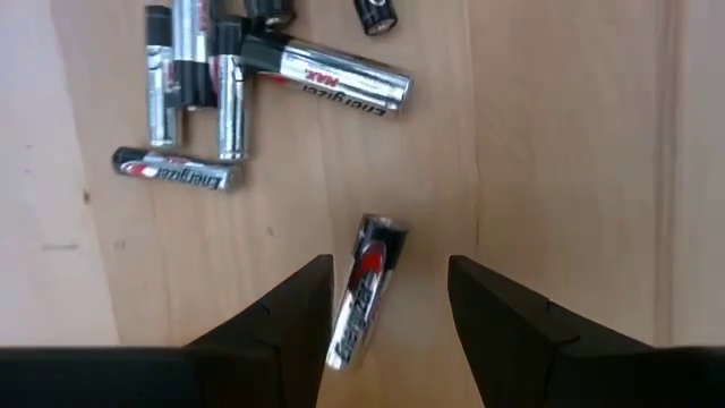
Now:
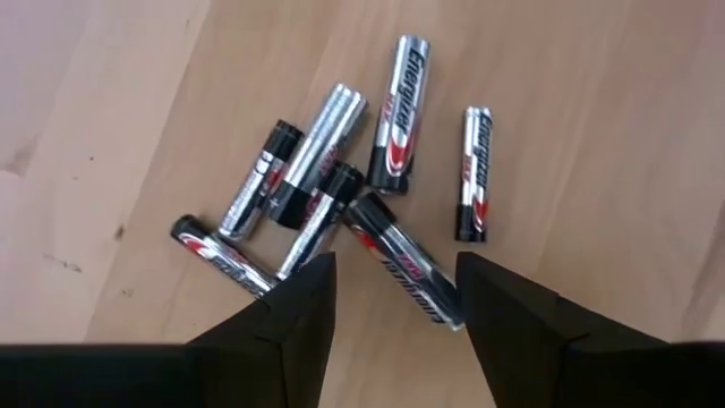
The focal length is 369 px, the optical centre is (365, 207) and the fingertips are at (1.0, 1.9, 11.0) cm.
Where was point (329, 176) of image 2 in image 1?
[215, 35]
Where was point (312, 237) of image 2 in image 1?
[231, 104]
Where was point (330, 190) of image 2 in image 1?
[223, 49]
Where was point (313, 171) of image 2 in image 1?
[198, 38]
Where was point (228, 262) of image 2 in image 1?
[171, 168]
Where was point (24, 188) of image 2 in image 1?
out of view
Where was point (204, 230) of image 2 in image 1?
[140, 152]
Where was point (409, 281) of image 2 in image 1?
[332, 92]
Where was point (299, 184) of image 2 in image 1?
[192, 56]
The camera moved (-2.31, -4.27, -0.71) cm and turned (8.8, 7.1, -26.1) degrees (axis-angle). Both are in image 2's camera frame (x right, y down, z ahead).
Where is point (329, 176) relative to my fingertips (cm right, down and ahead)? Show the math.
In image 1: (215, 35)
Lens distortion: small
Without the rotation = (215, 35) rotated by (-8.8, -7.1, 26.1) degrees = (252, 36)
Disparity in y = 36 - 176 = -140 px
Pixels from centre = 36 - 207 = -171 px
Depth = (focal length * move down - pixels from centre * move ahead) / disparity = (369 * (-4.27) - (-171) * (-0.71)) / (-140) = (-1575.63 - 121.41) / (-140) = -1697.04 / (-140) = 12.1 cm
Right of the camera = (x - centre x) * depth / focal length = (329 - 365) * 12.1 / 369 = -1.2 cm
Down from the camera = (y - centre y) * depth / focal length = (176 - 207) * 12.1 / 369 = -1.0 cm
Offset = (right, down, depth) - fingertips = (-1.2, -1.0, 12.1) - (1.0, 1.9, 11.0) = (-2.2, -2.9, 1.1) cm
Between the fingers? no
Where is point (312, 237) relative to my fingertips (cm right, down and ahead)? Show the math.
In image 1: (231, 104)
Lens distortion: small
Without the rotation = (231, 104) rotated by (-8.8, -7.1, 26.1) degrees = (233, 100)
Disparity in y = 100 - 237 = -137 px
Pixels from centre = 100 - 207 = -107 px
Depth = (focal length * move down - pixels from centre * move ahead) / disparity = (369 * (-4.27) - (-107) * (-0.71)) / (-137) = (-1575.63 - 75.97) / (-137) = -1651.6 / (-137) = 12.1 cm
Right of the camera = (x - centre x) * depth / focal length = (312 - 365) * 12.1 / 369 = -1.7 cm
Down from the camera = (y - centre y) * depth / focal length = (237 - 207) * 12.1 / 369 = 1.0 cm
Offset = (right, down, depth) - fingertips = (-1.7, 1.0, 12.1) - (1.0, 1.9, 11.0) = (-2.7, -0.9, 1.1) cm
Between the fingers? maybe
